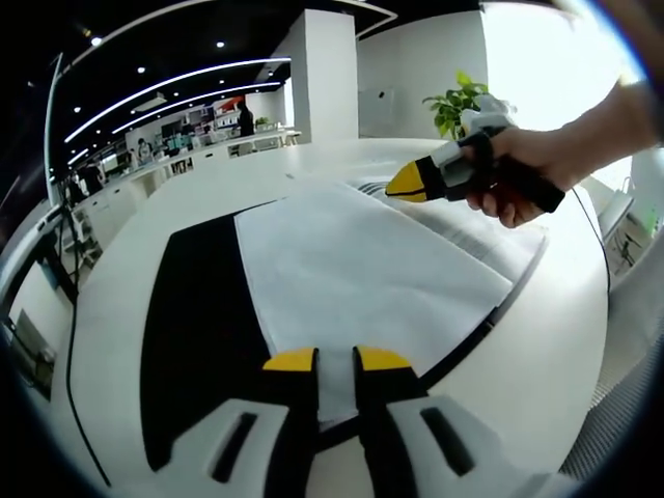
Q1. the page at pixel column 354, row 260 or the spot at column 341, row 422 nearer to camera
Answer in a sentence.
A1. The nearer to the camera, of the page at pixel column 354, row 260 and the spot at column 341, row 422, is the spot at column 341, row 422.

